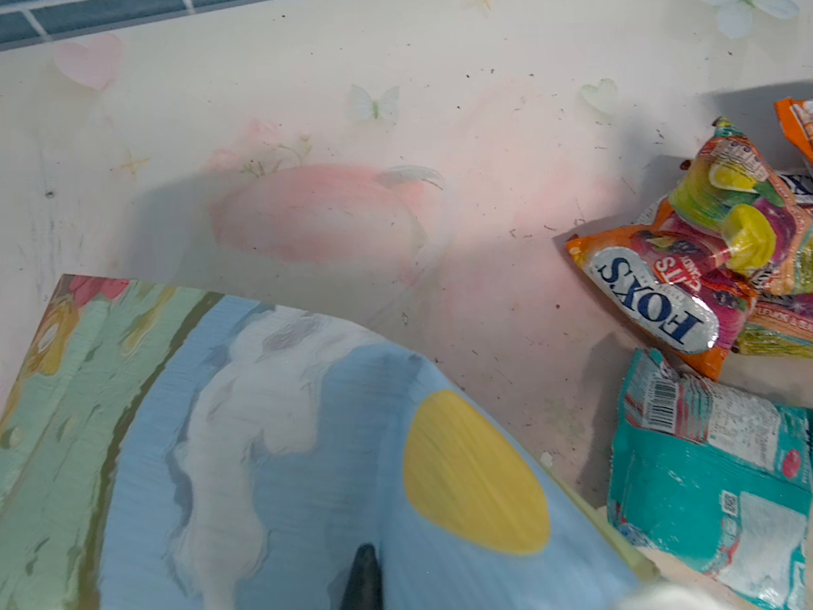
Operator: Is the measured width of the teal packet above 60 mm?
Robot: yep
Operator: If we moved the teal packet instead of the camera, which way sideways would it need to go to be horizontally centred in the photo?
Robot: left
